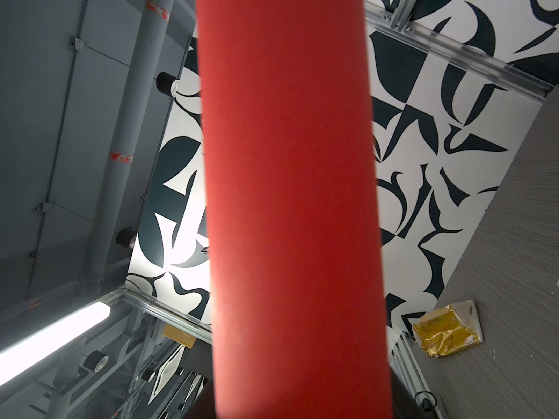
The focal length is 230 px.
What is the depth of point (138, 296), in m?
0.796
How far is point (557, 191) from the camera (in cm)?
44.3
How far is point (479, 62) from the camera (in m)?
0.583
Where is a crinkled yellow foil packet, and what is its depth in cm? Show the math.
Pixel: (448, 330)
Endpoints: (416, 340), (478, 320)
Size in pixels = sqrt((478 - 416)^2 + (340 - 320)^2) = 65 px
Actual size: about 15.1 cm
Distance = focal length * actual size / size in pixels = 230 * 15.1 / 65 = 53.4 cm
